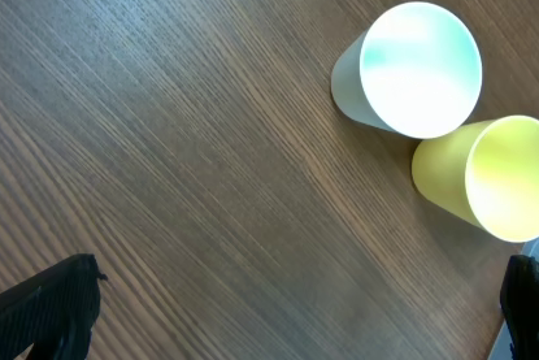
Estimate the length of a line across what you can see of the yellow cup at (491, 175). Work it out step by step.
Physical size ~ 7.3 cm
Opposite edges: (467, 221), (524, 116)
Apparent size = sqrt((524 - 467)**2 + (221 - 116)**2) = 119 px
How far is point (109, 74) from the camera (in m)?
0.27
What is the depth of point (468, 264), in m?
0.34
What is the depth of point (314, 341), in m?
0.31
